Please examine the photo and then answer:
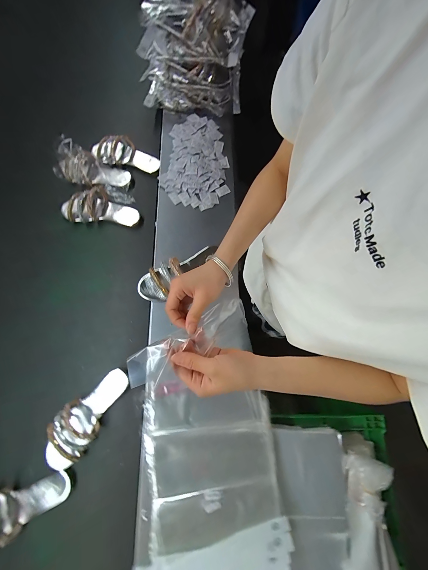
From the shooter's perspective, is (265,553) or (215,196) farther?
(215,196)

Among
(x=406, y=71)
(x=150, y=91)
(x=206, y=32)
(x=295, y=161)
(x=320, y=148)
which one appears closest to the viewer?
(x=406, y=71)

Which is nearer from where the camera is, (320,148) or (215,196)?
(320,148)

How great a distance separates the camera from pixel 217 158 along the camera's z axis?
0.741 m

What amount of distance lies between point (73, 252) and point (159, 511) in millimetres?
687

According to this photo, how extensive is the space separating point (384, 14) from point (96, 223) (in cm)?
71.7

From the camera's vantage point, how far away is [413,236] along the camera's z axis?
0.177 m

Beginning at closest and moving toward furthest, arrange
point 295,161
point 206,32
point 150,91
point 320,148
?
point 320,148 < point 295,161 < point 206,32 < point 150,91

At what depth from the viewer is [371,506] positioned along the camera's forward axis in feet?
1.643

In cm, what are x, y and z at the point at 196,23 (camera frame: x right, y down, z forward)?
(-4.5, -66.6, 57.7)

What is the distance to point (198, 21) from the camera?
0.579 meters

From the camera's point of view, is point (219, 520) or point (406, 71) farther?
point (219, 520)

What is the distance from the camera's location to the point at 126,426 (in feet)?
1.810

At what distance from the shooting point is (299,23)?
1.389 meters

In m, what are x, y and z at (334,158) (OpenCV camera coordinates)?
(0.115, -0.120, 0.215)

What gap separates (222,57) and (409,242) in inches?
29.55

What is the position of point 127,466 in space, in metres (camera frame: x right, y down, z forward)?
(-0.199, 0.419, 0.523)

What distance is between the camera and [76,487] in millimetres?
512

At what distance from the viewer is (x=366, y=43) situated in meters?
0.171

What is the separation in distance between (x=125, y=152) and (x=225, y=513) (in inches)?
40.53

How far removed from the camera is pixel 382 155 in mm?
184

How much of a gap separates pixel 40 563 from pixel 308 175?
2.965 feet

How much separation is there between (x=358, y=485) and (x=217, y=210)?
0.787 meters
